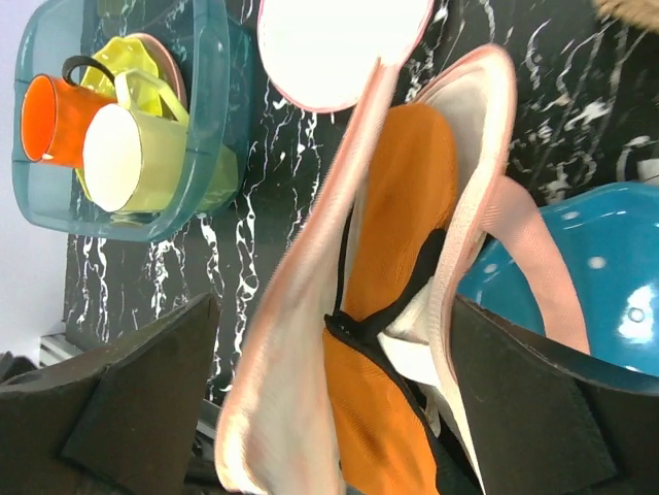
Checking: how far is the spot at pixel (93, 28) from my camera right now? (Unit: cm) Format: JSON -> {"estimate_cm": 54.3}
Checking: how far is the spot at pixel (58, 57) from my camera right now? (Unit: cm) Format: JSON -> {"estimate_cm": 51.9}
Checking: how far is the spot at pixel (203, 324) from my camera right now? (Unit: cm) Format: JSON -> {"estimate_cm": 13.2}
Checking: how far is the spot at pixel (633, 45) from my camera right now? (Unit: cm) Format: JSON -> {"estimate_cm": 22.1}
Checking: how far is the spot at pixel (132, 354) from my camera right now? (Unit: cm) Format: JSON -> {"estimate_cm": 9.0}
Checking: how far is the spot at pixel (429, 18) from my camera right now? (Unit: cm) Format: JSON -> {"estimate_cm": 28.6}
